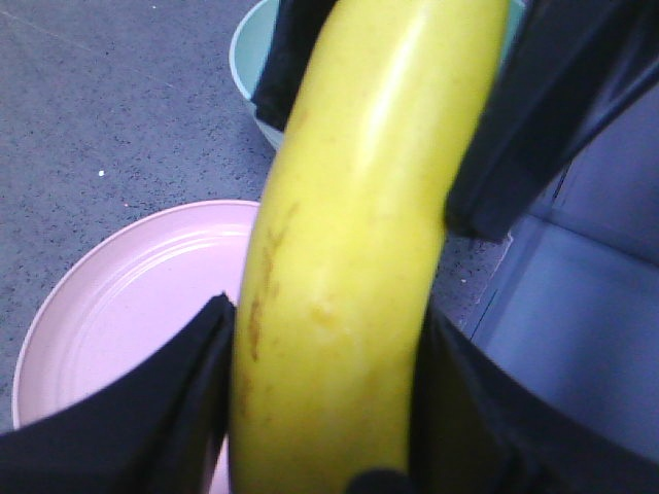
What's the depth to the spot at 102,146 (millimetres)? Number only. 423
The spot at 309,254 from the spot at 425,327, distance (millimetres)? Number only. 33
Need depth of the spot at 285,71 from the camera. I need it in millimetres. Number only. 106
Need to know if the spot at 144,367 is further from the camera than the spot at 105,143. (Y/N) N
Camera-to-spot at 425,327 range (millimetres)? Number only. 104
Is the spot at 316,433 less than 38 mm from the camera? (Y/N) N
